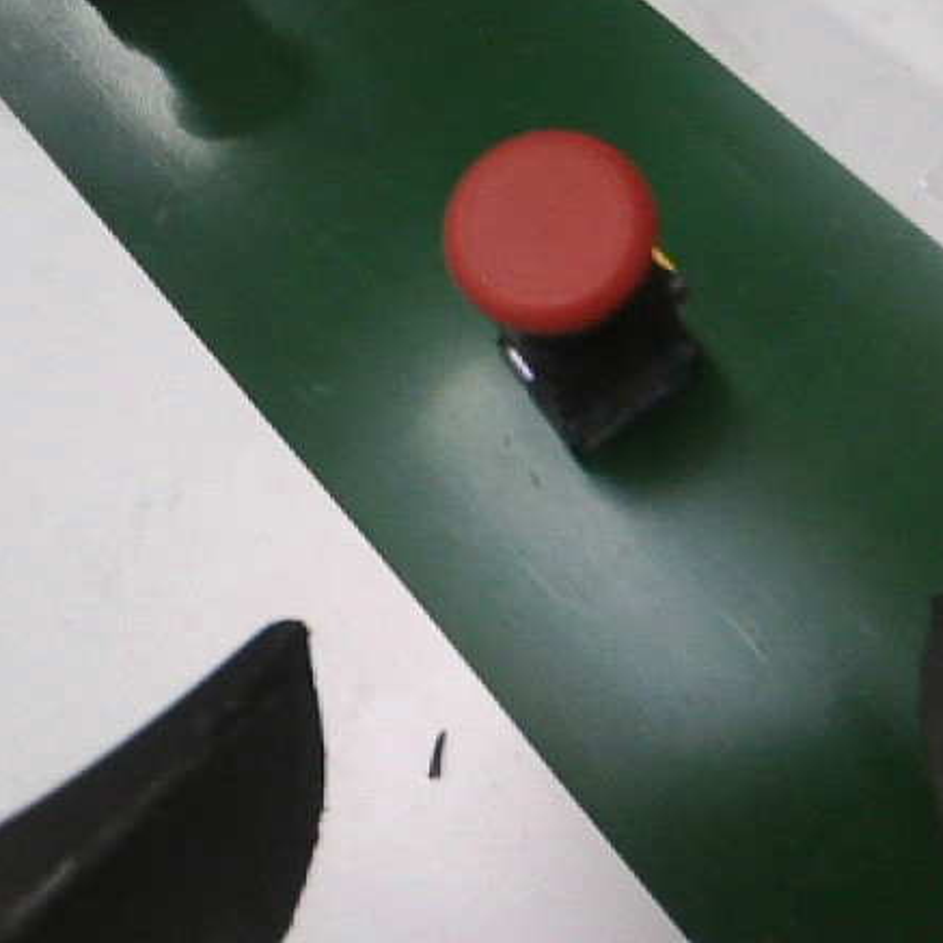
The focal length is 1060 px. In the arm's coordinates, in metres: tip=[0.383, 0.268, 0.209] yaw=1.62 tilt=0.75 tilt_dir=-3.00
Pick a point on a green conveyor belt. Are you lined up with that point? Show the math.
Green conveyor belt: pixel (691, 609)
Where the gripper would land if lowered straight down: (684, 760)
Gap right in the picture ≈ 0.004 m
Gap up in the picture ≈ 0.031 m
Picture right, in the arm's axes = (cos(yaw), sin(yaw)) = (cos(1.62), sin(1.62)) = (-0.049, 0.999)
Picture up, in the arm's axes = (-sin(yaw), cos(yaw)) = (-0.999, -0.049)
Move = gap right × picture right + gap up × picture up = 0.004 × (-0.049, 0.999) + 0.031 × (-0.999, -0.049) = (-0.031, 0.002) m
Target = tip + move = (0.383, 0.268) + (-0.031, 0.002) = (0.352, 0.270) m
Length of the move = √((-0.031)² + 0.002²) = 0.031 m
Lined up (within 0.02 m)? 0.031 ≥ 0.02, so no
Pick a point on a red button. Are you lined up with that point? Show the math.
Red button: pixel (553, 214)
Where the gripper would land if lowered straight down: (684, 760)
Gap right in the picture ≈ -0.014 m
Gap up in the picture ≈ 0.080 m
Picture right, in the arm's axes = (cos(yaw), sin(yaw)) = (cos(1.62), sin(1.62)) = (-0.049, 0.999)
Picture up, in the arm's axes = (-sin(yaw), cos(yaw)) = (-0.999, -0.049)
Move = gap right × picture right + gap up × picture up = -0.014 × (-0.049, 0.999) + 0.080 × (-0.999, -0.049) = (-0.079, -0.018) m
Target = tip + move = (0.383, 0.268) + (-0.079, -0.018) = (0.304, 0.250) m
Length of the move = √((-0.079)² + (-0.018)²) = 0.081 m
Lined up (within 0.02 m)? 0.081 ≥ 0.02, so no
